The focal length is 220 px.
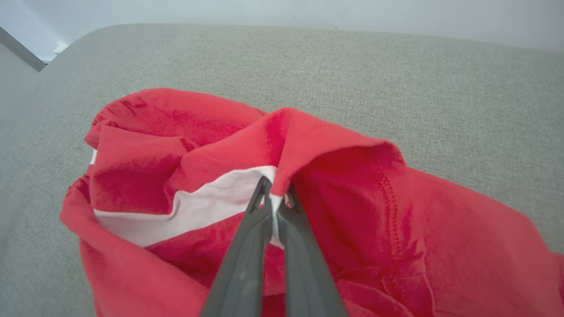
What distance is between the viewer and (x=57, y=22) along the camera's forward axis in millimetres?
692

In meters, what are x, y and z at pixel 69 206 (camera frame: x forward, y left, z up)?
(0.140, 0.145, -0.022)

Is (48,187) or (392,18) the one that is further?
(392,18)

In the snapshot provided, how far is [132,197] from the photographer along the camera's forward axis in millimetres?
152

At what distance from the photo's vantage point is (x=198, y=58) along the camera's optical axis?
278mm

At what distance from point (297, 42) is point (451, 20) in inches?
11.69

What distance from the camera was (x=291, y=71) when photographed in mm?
236

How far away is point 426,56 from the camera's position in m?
0.221

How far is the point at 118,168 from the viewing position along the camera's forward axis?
0.474 ft

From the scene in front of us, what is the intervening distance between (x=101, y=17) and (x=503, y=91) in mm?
949

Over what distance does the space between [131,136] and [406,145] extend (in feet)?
0.685

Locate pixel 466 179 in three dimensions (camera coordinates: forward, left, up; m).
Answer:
(0.150, -0.133, -0.004)

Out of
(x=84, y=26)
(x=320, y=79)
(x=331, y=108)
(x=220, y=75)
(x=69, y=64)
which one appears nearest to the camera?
(x=331, y=108)

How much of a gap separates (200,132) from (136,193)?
0.064 meters

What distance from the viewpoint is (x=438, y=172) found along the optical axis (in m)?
0.156

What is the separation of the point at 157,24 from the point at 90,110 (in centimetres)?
22.5

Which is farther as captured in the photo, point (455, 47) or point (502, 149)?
point (455, 47)

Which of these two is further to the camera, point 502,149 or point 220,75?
point 220,75

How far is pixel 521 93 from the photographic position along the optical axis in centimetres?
17.9

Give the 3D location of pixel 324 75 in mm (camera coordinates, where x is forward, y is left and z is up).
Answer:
(225, -44, 104)

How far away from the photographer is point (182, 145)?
15.3cm

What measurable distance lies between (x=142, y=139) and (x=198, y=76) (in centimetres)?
14.0

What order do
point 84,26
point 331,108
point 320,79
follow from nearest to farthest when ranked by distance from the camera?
point 331,108 → point 320,79 → point 84,26
